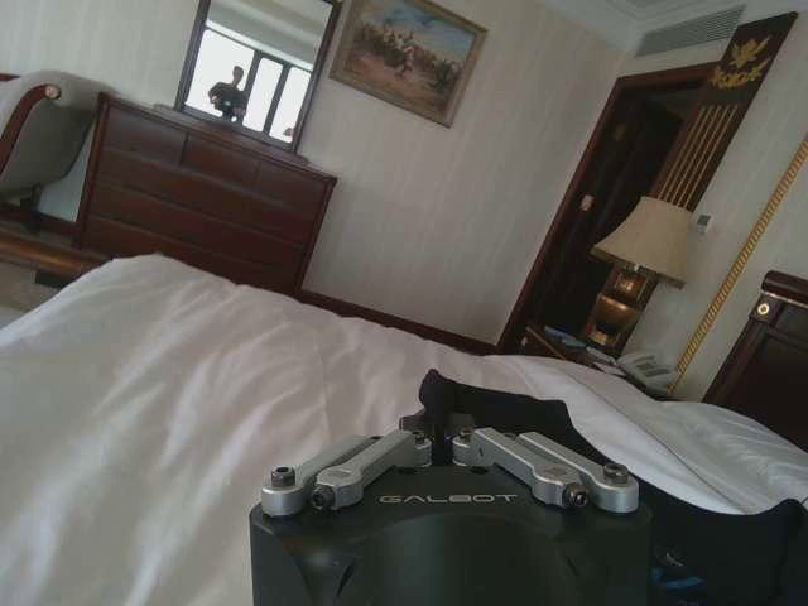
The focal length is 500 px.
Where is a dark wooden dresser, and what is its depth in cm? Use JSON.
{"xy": [183, 188], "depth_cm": 249.2}
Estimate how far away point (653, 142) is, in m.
3.199
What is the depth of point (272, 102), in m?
2.856
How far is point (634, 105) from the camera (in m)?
3.179
